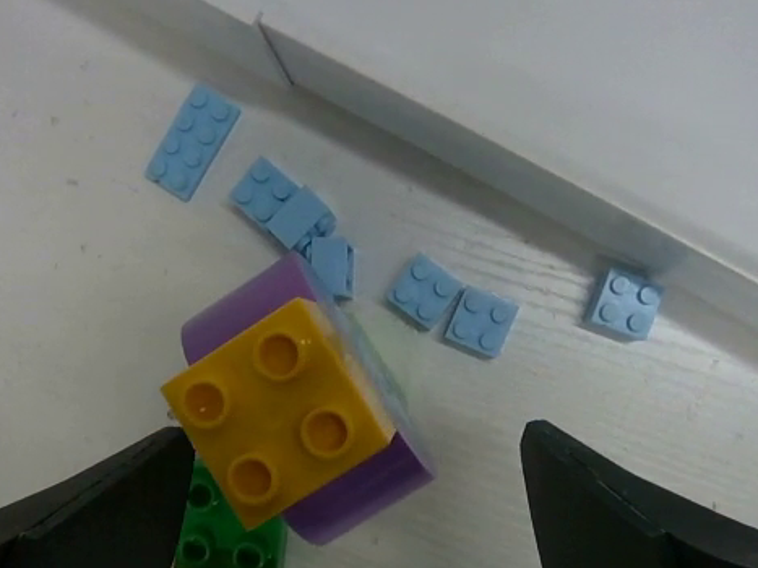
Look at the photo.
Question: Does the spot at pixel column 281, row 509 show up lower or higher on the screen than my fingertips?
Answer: The spot at pixel column 281, row 509 is lower in the shot.

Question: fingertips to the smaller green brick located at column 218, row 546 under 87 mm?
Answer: Yes

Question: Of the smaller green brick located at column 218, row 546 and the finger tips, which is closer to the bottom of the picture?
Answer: The smaller green brick located at column 218, row 546 is nearer the bottom of the picture than the finger tips.

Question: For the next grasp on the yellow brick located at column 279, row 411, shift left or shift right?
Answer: Left, judging by the image.

